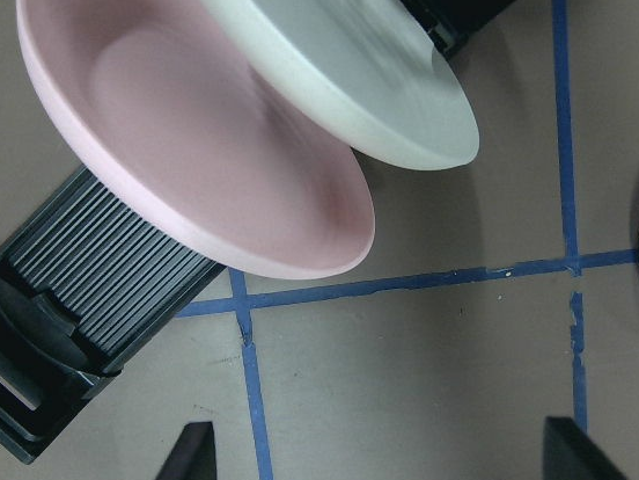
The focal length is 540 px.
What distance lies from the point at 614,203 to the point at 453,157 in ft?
0.687

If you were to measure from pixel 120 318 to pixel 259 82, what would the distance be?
180 millimetres

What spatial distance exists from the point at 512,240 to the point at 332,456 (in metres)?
0.207

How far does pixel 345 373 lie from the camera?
1.288 ft

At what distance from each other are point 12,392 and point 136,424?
9.0 cm

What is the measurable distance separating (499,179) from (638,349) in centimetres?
16.9

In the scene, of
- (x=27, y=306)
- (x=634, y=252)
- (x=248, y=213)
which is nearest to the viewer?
(x=248, y=213)

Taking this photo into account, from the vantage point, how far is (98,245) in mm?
354

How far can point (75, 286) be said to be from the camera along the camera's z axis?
357mm

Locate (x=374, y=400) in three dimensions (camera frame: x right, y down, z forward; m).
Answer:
(0.041, 0.119, 0.396)

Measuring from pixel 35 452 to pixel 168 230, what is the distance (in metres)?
0.213

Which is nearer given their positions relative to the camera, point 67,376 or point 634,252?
point 67,376

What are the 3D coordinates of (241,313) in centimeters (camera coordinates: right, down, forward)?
(-5.6, 5.2, 38.4)

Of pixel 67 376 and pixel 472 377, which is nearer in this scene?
pixel 67 376

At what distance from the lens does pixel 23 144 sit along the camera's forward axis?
364 mm

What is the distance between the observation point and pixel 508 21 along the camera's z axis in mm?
354

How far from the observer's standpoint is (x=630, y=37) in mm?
356

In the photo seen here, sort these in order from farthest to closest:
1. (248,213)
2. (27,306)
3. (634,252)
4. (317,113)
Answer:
1. (634,252)
2. (27,306)
3. (248,213)
4. (317,113)

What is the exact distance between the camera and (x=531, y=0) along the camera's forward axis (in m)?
0.353

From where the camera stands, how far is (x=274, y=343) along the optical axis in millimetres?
389

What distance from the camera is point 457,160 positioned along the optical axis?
0.762 ft

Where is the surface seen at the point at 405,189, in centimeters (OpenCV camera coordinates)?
(6.0, -3.5, 37.1)

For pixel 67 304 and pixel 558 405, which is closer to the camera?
pixel 67 304
